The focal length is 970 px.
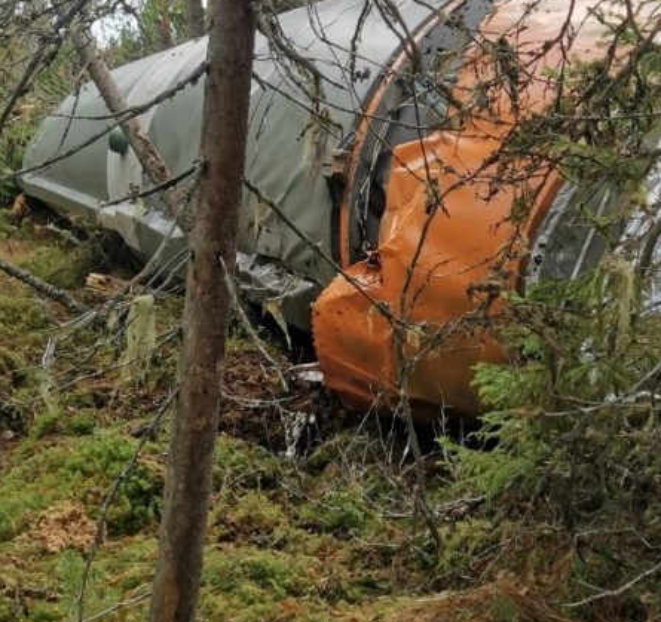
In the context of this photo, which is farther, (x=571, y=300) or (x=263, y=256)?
(x=263, y=256)

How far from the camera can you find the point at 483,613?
14.5 ft

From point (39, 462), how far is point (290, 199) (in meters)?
2.70

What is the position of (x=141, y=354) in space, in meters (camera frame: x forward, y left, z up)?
(3.42, 0.64, -0.14)

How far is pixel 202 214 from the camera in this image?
136 inches

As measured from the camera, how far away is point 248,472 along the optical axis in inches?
259

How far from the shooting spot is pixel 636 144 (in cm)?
416

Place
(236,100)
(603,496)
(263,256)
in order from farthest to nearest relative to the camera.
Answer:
(263,256)
(603,496)
(236,100)

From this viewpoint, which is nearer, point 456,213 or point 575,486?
point 575,486

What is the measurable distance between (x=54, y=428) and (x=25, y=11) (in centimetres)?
452

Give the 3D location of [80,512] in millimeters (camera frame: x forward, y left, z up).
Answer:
(6061, 1471, -1186)

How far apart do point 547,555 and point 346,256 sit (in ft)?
10.1

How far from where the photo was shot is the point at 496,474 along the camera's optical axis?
15.2ft

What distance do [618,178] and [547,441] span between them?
1327mm

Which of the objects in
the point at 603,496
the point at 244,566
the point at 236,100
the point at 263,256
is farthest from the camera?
the point at 263,256

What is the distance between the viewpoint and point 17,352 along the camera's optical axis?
892 cm

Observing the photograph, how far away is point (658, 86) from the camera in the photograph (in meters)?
4.14

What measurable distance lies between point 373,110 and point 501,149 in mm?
2939

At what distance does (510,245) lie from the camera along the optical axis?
458 centimetres

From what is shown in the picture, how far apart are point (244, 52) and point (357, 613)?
2.94m

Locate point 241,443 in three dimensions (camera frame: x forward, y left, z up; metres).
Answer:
(7.02, 0.62, -0.92)

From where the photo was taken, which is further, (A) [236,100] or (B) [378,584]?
(B) [378,584]

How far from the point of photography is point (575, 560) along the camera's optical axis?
4.57m
